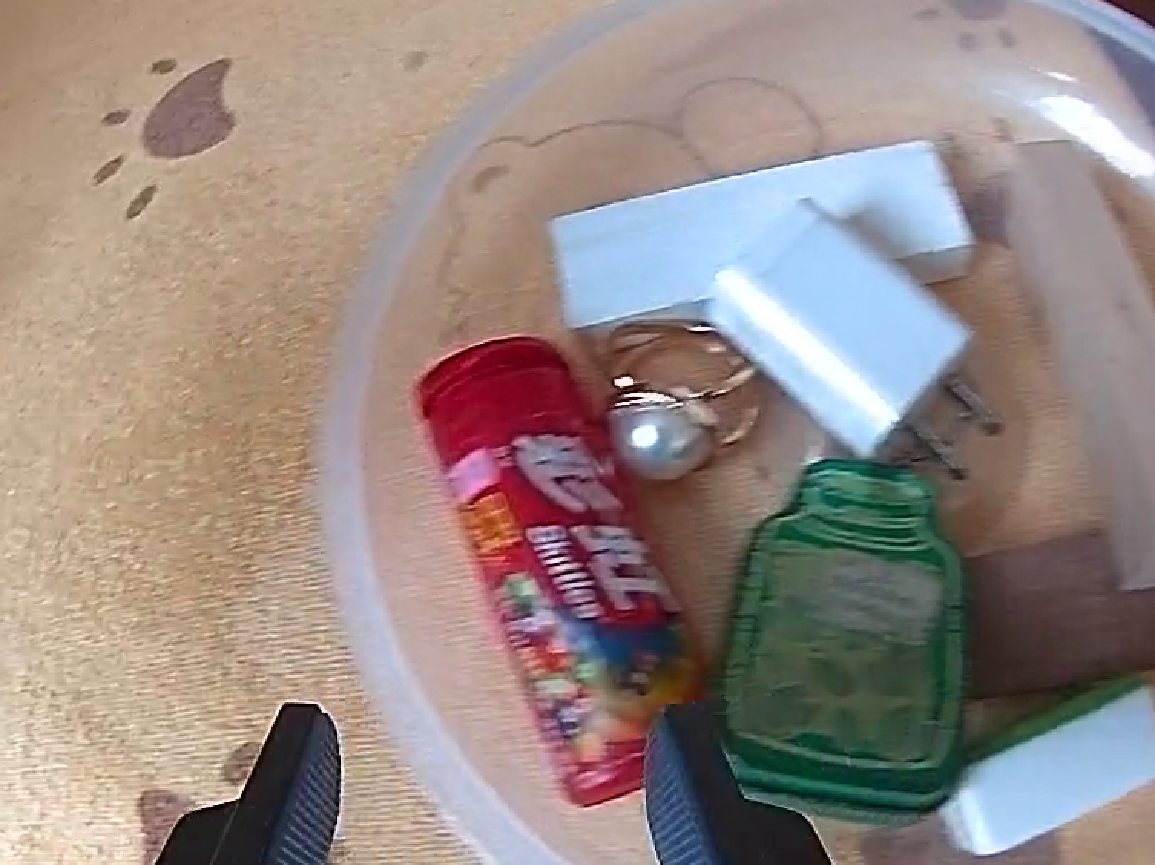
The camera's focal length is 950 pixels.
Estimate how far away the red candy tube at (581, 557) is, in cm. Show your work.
Physical size ≈ 3.1 cm
Opposite edges: (485, 595), (641, 535)
Size in pixels = √((641 - 485)² + (595 - 535)²) = 167 px
Depth = focal length · physical size / size in pixels = 950 · 3.1 / 167 = 17.6 cm
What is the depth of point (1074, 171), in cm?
16.1
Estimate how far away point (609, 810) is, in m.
0.179
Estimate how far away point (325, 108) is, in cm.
26.9
